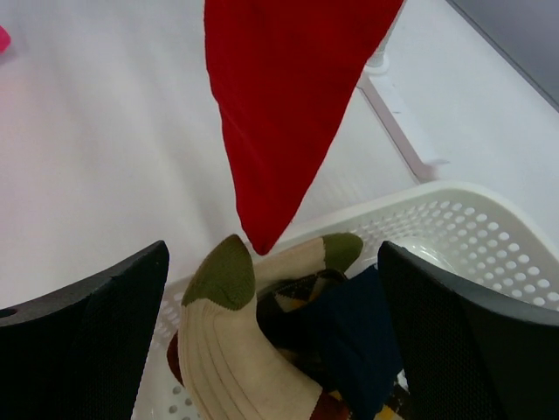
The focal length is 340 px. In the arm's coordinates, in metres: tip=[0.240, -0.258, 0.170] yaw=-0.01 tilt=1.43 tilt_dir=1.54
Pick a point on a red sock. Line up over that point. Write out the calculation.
Red sock: at (286, 60)
Where the gripper would land: (250, 308)
Gap right in the picture ≈ -0.007 m (measured parallel to the ground, though from here the point appears right of the landing spot)
Gap up in the picture ≈ 0.038 m
Picture right, in the arm's axes = (cos(yaw), sin(yaw)) = (cos(-0.01), sin(-0.01)) = (1.000, -0.010)
Picture up, in the arm's axes = (-sin(yaw), cos(yaw)) = (0.010, 1.000)
Move = gap right × picture right + gap up × picture up = -0.007 × (1.000, -0.010) + 0.038 × (0.010, 1.000) = (-0.007, 0.038) m
New position = tip + move = (0.240, -0.258) + (-0.007, 0.038) = (0.233, -0.220) m
Length of the move = √((-0.007)² + 0.038²) = 0.039 m
Lined up before moving (within 0.02 m)? 0.039 ≥ 0.02, so no
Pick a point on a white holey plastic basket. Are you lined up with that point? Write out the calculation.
White holey plastic basket: at (457, 225)
Where the gripper would land: (250, 308)
Gap right in the picture ≈ 0.188 m
Gap up in the picture ≈ 0.089 m
Picture right, in the arm's axes = (cos(yaw), sin(yaw)) = (cos(-0.01), sin(-0.01)) = (1.000, -0.010)
Picture up, in the arm's axes = (-sin(yaw), cos(yaw)) = (0.010, 1.000)
Move = gap right × picture right + gap up × picture up = 0.188 × (1.000, -0.010) + 0.089 × (0.010, 1.000) = (0.189, 0.087) m
New position = tip + move = (0.240, -0.258) + (0.189, 0.087) = (0.429, -0.171) m
Length of the move = √(0.189² + 0.087²) = 0.208 m
Lined up (within 0.02 m)? 0.208 ≥ 0.02, so no
